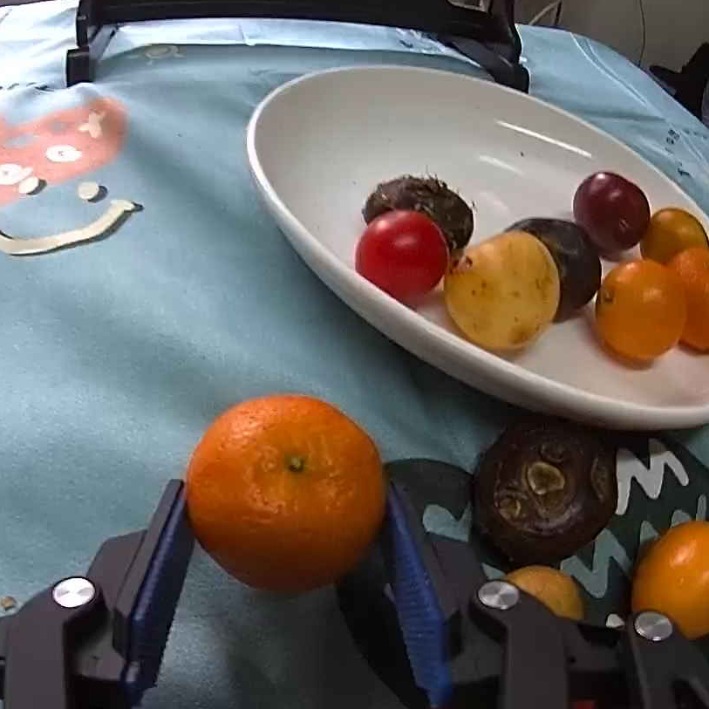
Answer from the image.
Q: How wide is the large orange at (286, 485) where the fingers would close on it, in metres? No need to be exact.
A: 0.04 m.
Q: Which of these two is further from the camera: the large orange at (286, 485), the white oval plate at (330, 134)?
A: The white oval plate.
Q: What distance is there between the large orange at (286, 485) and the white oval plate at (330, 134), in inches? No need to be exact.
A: 8 in.
